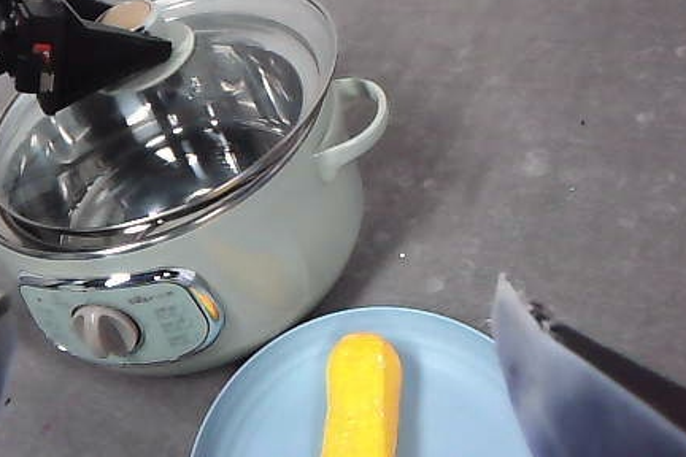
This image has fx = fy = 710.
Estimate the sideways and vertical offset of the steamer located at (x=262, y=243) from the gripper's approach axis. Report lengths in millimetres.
The in-plane displacement from the gripper axis to the steamer located at (x=262, y=243) amounts to 3mm to the right and 107mm down.
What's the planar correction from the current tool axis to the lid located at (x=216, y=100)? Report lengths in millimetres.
The in-plane displacement from the gripper axis to the lid located at (x=216, y=100) amounts to 32mm to the left and 75mm down.
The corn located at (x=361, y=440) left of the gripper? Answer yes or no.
No
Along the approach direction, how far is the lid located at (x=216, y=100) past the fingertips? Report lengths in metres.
Still 0.425m.
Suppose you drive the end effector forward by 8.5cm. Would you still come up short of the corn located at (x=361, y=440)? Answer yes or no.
Yes
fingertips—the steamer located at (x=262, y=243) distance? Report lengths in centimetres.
26.5cm in a straight line.
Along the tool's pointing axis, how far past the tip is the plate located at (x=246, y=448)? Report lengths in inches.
About 8.3in along the axis.
